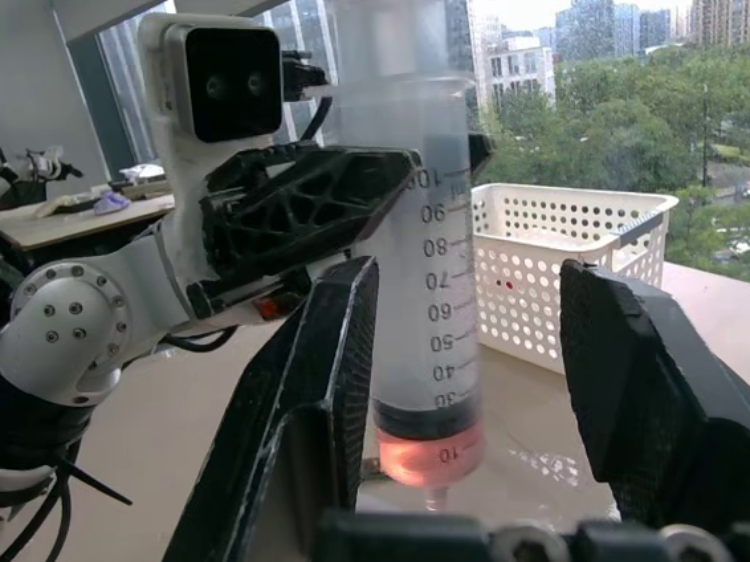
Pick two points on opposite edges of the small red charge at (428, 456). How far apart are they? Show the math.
Real size: about 3.8 cm
Edges: (381, 461), (481, 451)
Size in pixels = sqrt((481 - 381)^2 + (461 - 451)^2) = 100 px
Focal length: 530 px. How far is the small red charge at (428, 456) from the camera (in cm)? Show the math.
Depth = focal length * real size / size in pixels = 530 * 3.8 / 100 = 20.1 cm
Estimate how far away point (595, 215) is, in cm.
52.4
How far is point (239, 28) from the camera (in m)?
0.197
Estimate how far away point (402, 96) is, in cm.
16.0
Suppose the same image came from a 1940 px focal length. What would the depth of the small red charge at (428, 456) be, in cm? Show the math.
Depth = focal length * real size / size in pixels = 1940 * 3.8 / 100 = 73.7 cm
